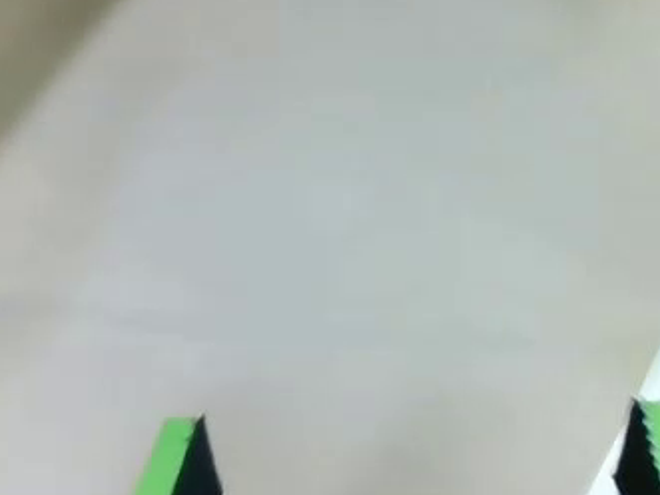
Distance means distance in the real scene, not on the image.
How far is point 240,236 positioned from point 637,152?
0.241 meters

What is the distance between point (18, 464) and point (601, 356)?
1.047 ft

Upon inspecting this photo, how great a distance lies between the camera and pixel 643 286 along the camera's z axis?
1.304 feet

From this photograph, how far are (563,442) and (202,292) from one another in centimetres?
21.2

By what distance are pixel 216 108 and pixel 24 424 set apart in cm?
19.1

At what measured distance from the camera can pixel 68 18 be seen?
1.201 feet

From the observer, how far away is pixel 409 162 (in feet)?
1.261

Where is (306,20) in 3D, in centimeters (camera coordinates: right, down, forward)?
(-1.3, -12.5, 38.6)

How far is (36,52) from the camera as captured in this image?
1.185 feet

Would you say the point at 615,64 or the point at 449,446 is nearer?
the point at 449,446

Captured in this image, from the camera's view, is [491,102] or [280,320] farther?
[491,102]

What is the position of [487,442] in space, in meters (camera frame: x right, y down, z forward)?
(0.084, 0.104, 0.372)

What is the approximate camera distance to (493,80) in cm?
39.8

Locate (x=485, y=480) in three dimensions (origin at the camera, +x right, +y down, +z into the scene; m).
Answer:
(0.083, 0.125, 0.369)

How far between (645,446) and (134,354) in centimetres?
27.8

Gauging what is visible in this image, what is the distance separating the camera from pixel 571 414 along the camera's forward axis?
38.1cm

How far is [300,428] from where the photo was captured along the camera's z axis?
0.357 m

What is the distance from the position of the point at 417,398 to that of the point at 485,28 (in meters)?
0.213

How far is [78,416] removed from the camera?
34.0 centimetres

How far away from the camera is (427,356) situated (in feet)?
1.224
